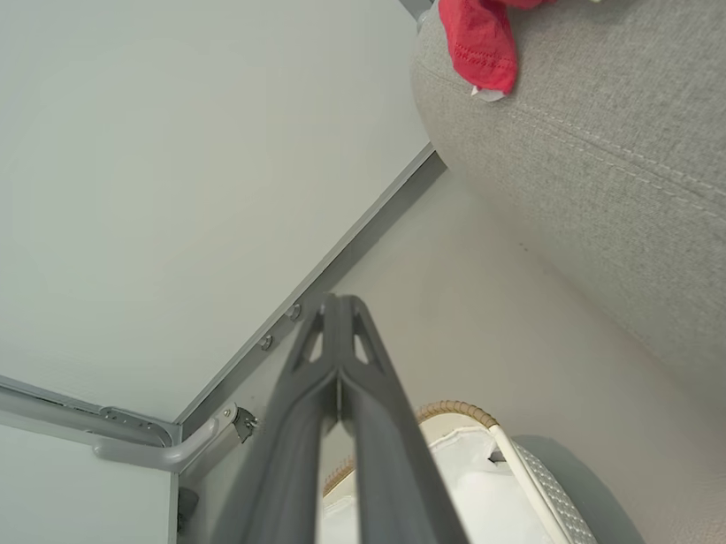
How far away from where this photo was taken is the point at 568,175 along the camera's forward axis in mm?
246

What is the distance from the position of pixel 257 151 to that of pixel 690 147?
61.0 cm

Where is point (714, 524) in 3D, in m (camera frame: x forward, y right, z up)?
(0.375, 0.293, -0.211)

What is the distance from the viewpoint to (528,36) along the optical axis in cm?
27.1

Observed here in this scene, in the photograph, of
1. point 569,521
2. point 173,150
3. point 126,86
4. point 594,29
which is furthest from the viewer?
point 173,150

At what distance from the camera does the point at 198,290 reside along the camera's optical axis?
0.804 metres

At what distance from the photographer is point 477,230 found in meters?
0.708

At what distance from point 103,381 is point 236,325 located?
0.305m

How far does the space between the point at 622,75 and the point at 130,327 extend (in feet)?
2.781

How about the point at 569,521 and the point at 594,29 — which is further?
the point at 569,521

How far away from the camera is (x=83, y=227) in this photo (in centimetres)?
67.1

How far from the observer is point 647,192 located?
0.203m

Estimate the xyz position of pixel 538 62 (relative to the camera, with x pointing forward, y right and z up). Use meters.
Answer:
(0.261, 0.103, 0.123)

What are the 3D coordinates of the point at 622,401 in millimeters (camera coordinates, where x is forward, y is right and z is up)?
(464, 264, -132)

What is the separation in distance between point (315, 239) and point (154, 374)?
1.500 feet

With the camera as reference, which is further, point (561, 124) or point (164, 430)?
point (164, 430)

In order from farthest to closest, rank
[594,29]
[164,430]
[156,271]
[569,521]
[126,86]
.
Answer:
[164,430] > [156,271] > [126,86] > [569,521] > [594,29]

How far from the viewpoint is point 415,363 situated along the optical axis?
2.217 feet

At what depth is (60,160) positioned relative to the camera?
0.606 m

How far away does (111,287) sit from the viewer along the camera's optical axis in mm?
744

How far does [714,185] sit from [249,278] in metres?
0.741

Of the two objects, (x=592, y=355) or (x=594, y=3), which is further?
(x=592, y=355)

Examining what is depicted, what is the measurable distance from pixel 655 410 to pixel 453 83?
1.202 ft
